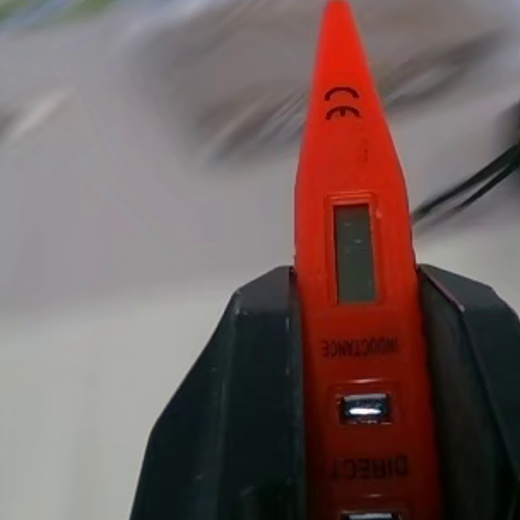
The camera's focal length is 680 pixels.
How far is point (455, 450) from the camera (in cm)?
7.0
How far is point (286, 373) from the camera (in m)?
0.069
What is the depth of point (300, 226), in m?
0.092
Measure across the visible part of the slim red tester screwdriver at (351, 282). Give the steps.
Real size: about 1.5 cm
Opposite edges: (298, 284), (416, 280)
Size in the image = sqrt((416 - 298)^2 + (284 - 280)^2) = 118 px
